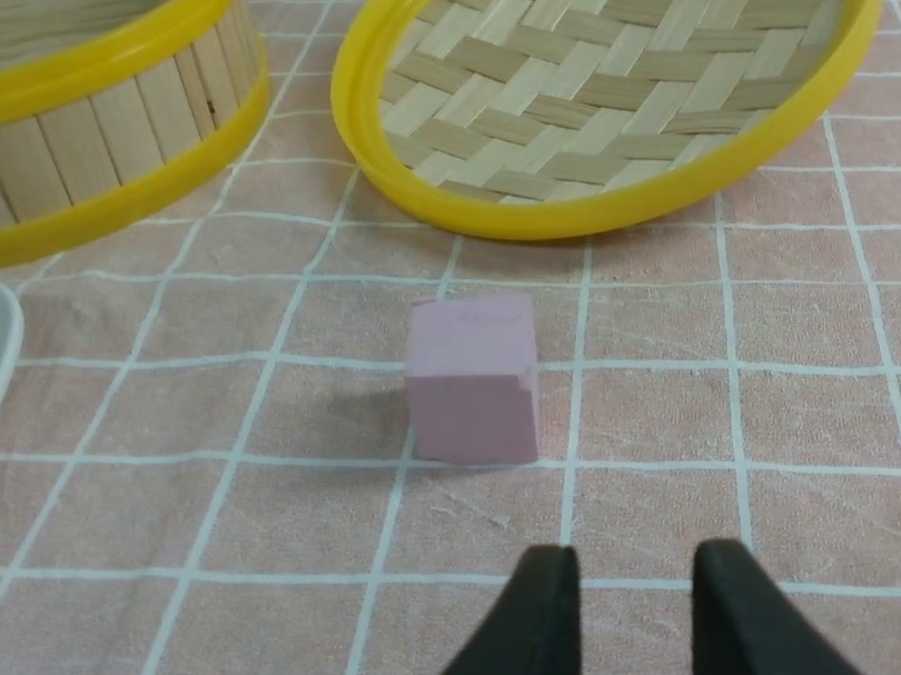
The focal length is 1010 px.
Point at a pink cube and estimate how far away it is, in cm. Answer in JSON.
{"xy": [473, 378], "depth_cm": 26.9}
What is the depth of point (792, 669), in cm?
8.5
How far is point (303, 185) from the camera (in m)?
0.401
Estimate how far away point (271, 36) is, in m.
0.500
